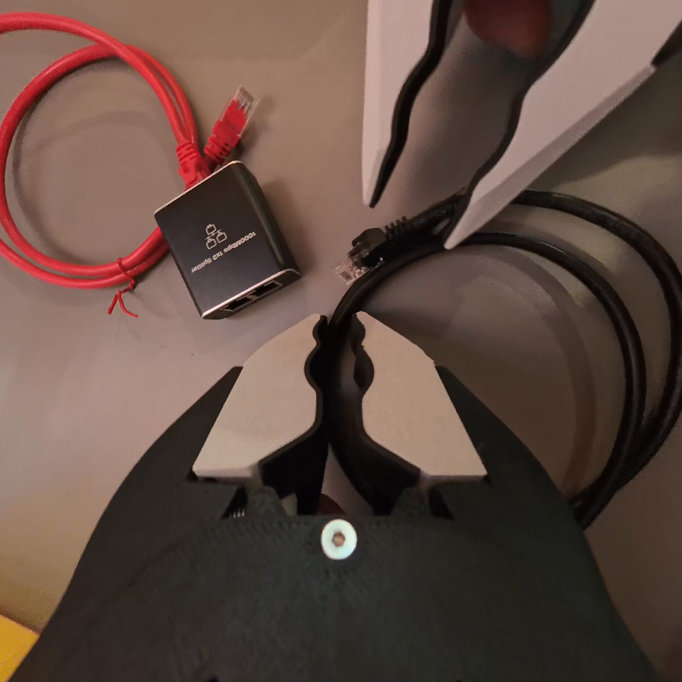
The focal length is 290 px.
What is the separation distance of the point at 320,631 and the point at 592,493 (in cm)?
13.9

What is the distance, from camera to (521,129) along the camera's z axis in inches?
3.25

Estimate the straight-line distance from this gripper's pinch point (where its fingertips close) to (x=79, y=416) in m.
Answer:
0.176

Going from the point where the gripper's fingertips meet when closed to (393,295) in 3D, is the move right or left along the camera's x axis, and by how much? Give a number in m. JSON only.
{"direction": "right", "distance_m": 0.026}

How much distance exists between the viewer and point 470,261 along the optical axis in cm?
13.5

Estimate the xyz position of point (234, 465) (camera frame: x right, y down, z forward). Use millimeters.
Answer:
(-24, 28, 65)

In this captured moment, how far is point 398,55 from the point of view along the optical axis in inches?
3.29

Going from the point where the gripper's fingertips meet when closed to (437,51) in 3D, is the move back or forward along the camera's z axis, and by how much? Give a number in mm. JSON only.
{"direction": "back", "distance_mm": 58}

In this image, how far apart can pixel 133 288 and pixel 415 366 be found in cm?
17.3

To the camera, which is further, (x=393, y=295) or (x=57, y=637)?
(x=393, y=295)

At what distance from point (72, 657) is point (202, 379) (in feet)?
0.435

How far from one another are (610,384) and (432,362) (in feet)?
0.295

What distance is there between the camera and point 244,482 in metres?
0.062

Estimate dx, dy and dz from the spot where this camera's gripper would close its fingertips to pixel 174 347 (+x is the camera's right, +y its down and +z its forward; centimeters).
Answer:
(-9.7, 1.4, 2.3)

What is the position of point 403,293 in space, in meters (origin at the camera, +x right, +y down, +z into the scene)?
(0.031, -0.023, 0.141)

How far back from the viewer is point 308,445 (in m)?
0.070

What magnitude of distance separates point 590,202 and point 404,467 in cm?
13.8

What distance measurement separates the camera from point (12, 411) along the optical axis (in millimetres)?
188

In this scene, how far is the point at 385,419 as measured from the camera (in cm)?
7.5

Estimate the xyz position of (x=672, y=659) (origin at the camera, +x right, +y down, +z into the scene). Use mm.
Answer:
(134, 129, 116)

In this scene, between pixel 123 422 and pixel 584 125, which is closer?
pixel 584 125

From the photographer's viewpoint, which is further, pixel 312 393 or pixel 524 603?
pixel 312 393

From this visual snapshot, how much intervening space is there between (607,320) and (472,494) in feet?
0.380

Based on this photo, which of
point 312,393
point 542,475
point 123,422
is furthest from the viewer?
point 123,422

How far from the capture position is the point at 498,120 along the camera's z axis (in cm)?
13.4

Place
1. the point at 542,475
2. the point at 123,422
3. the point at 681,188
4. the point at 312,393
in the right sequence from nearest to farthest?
the point at 542,475, the point at 312,393, the point at 681,188, the point at 123,422

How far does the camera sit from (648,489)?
0.119m
